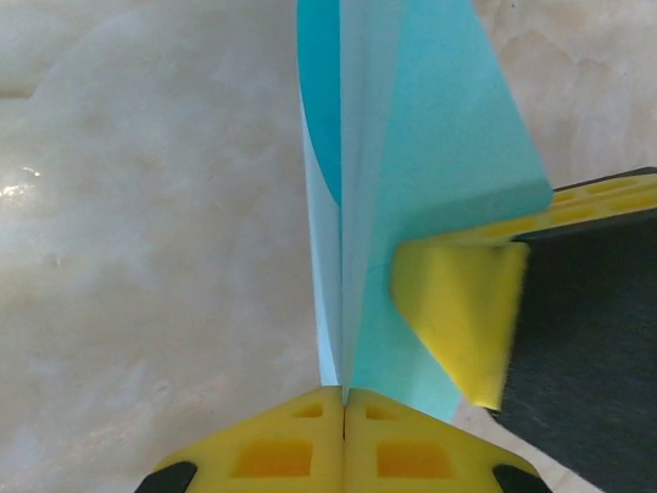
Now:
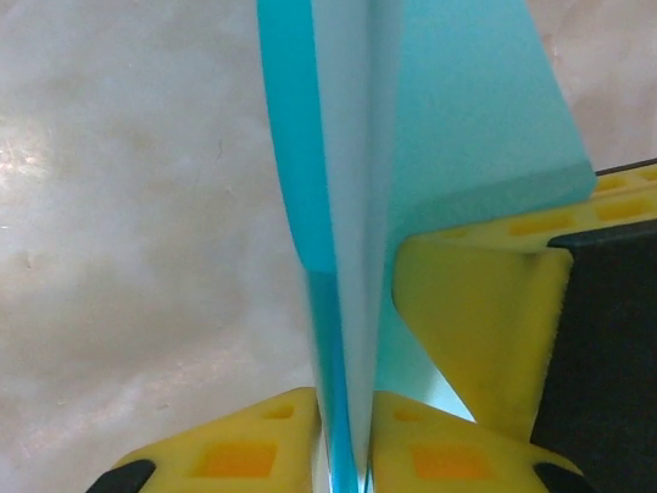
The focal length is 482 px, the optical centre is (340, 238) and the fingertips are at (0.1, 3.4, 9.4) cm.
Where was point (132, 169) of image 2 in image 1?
[141, 188]
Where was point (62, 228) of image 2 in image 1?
[84, 235]
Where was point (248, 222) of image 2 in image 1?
[233, 232]
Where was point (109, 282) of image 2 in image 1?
[119, 279]
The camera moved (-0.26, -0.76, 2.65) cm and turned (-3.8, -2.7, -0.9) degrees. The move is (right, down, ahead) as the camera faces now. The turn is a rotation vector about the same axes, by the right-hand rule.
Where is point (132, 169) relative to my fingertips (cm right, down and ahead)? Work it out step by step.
Match in image 1: (141, 188)
Lens distortion: small
Without the rotation = (141, 188) rotated by (3.8, 2.7, 0.9) degrees = (166, 154)
Shift in x = 166 - 132 = 34 px
Pixels from centre = 166 - 340 = -174 px
Depth = (focal length * move right - pixels from centre * move ahead) / shift = (482 * (-0.26) - (-174) * 2.65) / 34 = (-125.32 - (-461.1)) / 34 = 335.78 / 34 = 9.9 cm
Right of the camera = (x - centre x) * depth / focal length = (132 - 340) * 9.9 / 482 = -4.3 cm
Down from the camera = (y - centre y) * depth / focal length = (169 - 238) * 9.9 / 482 = -1.4 cm
Offset = (right, down, depth) - fingertips = (-4.3, -1.4, 9.9) - (0.1, 3.4, 9.4) = (-4.4, -4.8, 0.5) cm
Between the fingers? no
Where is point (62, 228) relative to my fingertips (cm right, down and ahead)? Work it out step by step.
Match in image 1: (84, 235)
Lens distortion: small
Without the rotation = (84, 235) rotated by (3.8, 2.7, 0.9) degrees = (112, 200)
Shift in x = 112 - 62 = 50 px
Pixels from centre = 112 - 340 = -228 px
Depth = (focal length * move right - pixels from centre * move ahead) / shift = (482 * (-0.26) - (-228) * 2.65) / 50 = (-125.32 - (-604.2)) / 50 = 478.88 / 50 = 9.6 cm
Right of the camera = (x - centre x) * depth / focal length = (62 - 340) * 9.6 / 482 = -5.5 cm
Down from the camera = (y - centre y) * depth / focal length = (228 - 238) * 9.6 / 482 = -0.2 cm
Offset = (right, down, depth) - fingertips = (-5.5, -0.2, 9.6) - (0.1, 3.4, 9.4) = (-5.6, -3.6, 0.2) cm
Between the fingers? no
